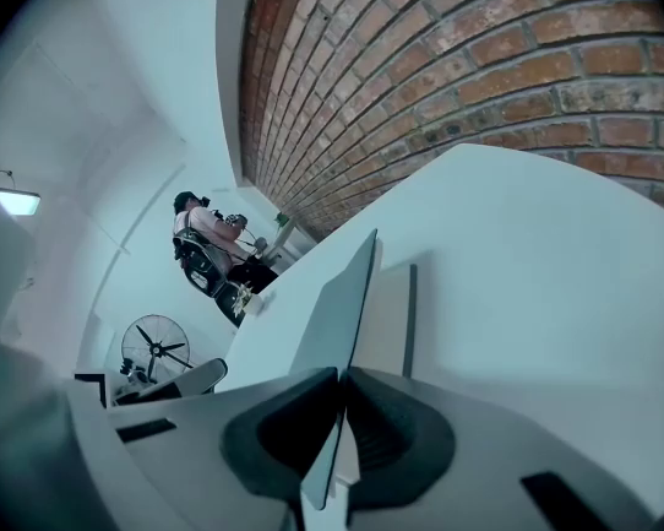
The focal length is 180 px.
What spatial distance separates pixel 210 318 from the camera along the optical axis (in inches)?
82.67

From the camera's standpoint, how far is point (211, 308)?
2.096 meters

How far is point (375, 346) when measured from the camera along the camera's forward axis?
158 millimetres

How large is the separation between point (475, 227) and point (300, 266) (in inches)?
16.25

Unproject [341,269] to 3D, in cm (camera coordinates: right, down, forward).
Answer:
(1.6, 0.6, 32.3)

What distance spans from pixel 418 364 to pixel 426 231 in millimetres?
169

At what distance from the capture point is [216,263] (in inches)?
40.77

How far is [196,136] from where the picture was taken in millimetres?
1269

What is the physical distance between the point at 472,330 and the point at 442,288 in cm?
5.0

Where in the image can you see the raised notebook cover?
(343, 314)

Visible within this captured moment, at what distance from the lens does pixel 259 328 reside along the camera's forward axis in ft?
1.405

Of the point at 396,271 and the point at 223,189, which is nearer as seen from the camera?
the point at 396,271

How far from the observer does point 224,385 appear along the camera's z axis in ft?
1.181

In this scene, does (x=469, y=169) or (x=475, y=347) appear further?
(x=469, y=169)

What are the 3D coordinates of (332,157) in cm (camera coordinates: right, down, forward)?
(-0.2, -45.1, 72.3)

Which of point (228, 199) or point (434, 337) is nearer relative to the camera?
point (434, 337)

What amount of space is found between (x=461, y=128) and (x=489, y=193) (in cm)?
26.3

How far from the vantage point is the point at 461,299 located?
131mm
